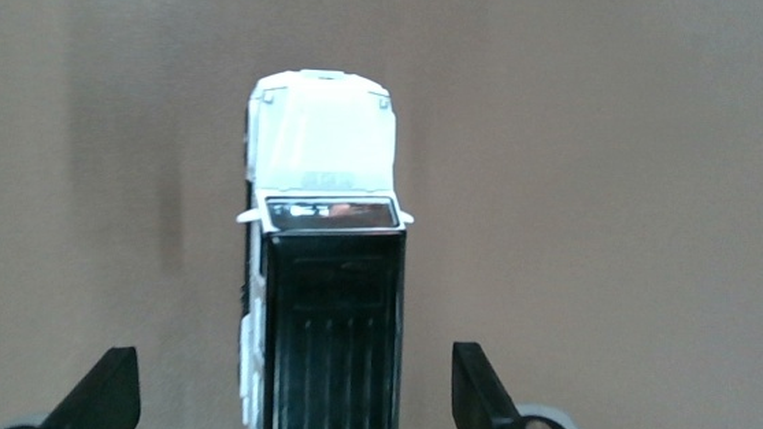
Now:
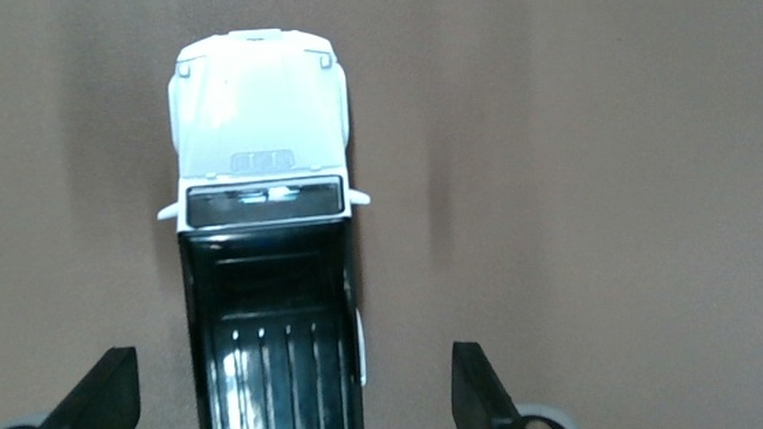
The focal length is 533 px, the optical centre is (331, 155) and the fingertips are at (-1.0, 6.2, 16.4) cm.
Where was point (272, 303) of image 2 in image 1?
[338, 298]
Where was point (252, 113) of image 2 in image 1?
[323, 139]
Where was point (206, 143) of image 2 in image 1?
[283, 160]
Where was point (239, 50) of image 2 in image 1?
[314, 86]
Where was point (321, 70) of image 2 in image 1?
[380, 109]
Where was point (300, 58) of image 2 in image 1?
[365, 98]
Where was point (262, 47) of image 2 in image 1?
[333, 85]
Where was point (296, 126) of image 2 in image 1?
[357, 154]
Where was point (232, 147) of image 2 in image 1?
[304, 166]
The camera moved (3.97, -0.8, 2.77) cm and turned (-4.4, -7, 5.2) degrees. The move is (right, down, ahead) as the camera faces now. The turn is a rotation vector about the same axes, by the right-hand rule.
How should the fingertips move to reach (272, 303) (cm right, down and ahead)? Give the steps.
Match in image 1: (338, 298)
Lens distortion: small
Corrected for the turn = (338, 298) rotated by (4.4, 7, -5.2) degrees = (414, 252)
Disparity in x = 414 - 272 = 142 px
Pixels from centre = 414 - 331 = 83 px
Depth = (focal length × move right - pixels from centre × move ahead) / disparity = (533 × 3.97 - 83 × 2.77) / 142 = (2116.01 - 229.91) / 142 = 1886.1 / 142 = 13.3 cm
Right of the camera = (x - centre x) × depth / focal length = (272 - 331) × 13.3 / 533 = -1.5 cm
Down from the camera = (y - centre y) × depth / focal length = (303 - 155) × 13.3 / 533 = 3.7 cm
Offset = (right, down, depth) - fingertips = (-1.5, 3.7, 13.3) - (-1.0, 6.2, 16.4) = (-0.5, -2.5, -3.1) cm
Is that point where the fingertips would close? no
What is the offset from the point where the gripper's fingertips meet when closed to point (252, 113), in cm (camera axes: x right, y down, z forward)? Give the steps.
Match in image 1: (323, 139)
Lens distortion: small
Corrected for the turn = (323, 139) rotated by (4.4, 7, -5.2) degrees = (385, 95)
Disparity in x = 385 - 252 = 133 px
Pixels from centre = 385 - 331 = 54 px
Depth = (focal length × move right - pixels from centre × move ahead) / disparity = (533 × 3.97 - 54 × 2.77) / 133 = (2116.01 - 149.58) / 133 = 1966.43 / 133 = 14.8 cm
Right of the camera = (x - centre x) × depth / focal length = (252 - 331) × 14.8 / 533 = -2.2 cm
Down from the camera = (y - centre y) × depth / focal length = (113 - 155) × 14.8 / 533 = -1.2 cm
Offset = (right, down, depth) - fingertips = (-2.2, -1.2, 14.8) - (-1.0, 6.2, 16.4) = (-1.2, -7.4, -1.6) cm
Is that point where the fingertips would close? no
